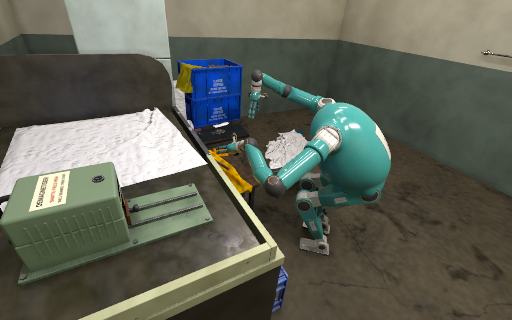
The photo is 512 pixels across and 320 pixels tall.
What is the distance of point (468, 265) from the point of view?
1674 millimetres

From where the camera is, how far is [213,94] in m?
1.78

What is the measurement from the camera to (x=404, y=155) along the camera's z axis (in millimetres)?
2960

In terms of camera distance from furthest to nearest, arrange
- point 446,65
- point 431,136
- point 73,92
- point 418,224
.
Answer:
point 431,136 > point 446,65 > point 418,224 > point 73,92

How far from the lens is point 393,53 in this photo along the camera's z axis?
122.13 inches

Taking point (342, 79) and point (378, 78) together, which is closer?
point (378, 78)

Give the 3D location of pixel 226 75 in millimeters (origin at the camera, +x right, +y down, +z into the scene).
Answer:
(-212, -606, 1767)

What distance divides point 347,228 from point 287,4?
9.247 feet

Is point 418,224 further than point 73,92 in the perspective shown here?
Yes

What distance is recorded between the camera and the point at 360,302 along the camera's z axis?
1.41 meters

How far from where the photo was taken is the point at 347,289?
57.76 inches

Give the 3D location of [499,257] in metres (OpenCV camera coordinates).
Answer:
(1.731, 0.693, 1.750)

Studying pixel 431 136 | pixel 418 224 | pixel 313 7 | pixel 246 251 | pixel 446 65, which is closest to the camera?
pixel 246 251

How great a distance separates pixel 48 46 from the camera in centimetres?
225.3

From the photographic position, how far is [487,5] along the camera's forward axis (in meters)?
2.27

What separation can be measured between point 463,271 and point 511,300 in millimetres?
245

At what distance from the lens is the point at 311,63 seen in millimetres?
3776

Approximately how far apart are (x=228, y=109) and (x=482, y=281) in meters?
2.06

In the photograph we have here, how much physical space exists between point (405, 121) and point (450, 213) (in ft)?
4.66

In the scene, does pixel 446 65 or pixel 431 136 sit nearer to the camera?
pixel 446 65

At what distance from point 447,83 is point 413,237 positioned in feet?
6.08

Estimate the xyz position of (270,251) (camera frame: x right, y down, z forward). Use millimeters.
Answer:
(38, 243, 654)

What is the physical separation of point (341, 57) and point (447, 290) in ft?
10.87
